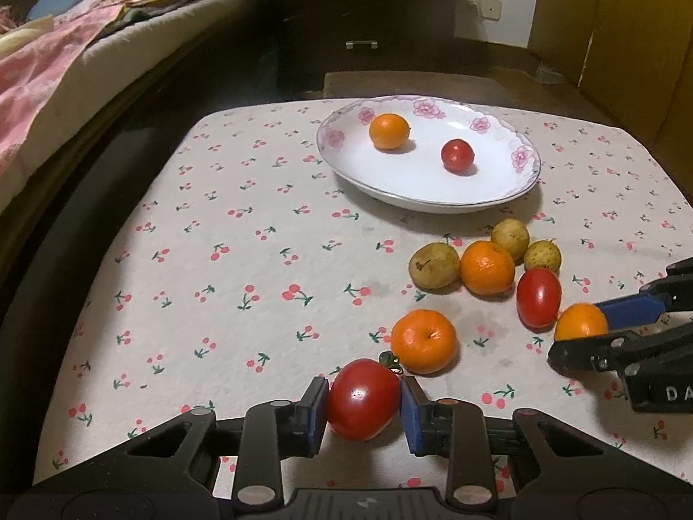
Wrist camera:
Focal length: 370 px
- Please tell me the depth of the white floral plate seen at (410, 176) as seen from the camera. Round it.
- Around 29 cm.
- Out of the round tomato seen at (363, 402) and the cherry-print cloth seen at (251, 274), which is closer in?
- The round tomato.
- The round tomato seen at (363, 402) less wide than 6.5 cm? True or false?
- True.
